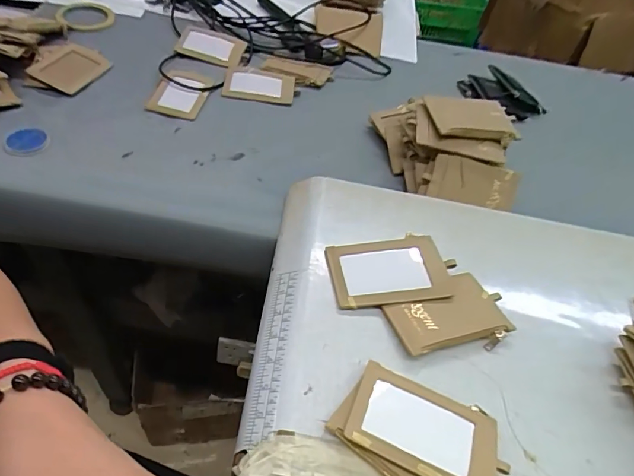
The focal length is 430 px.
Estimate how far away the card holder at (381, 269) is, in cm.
42.6
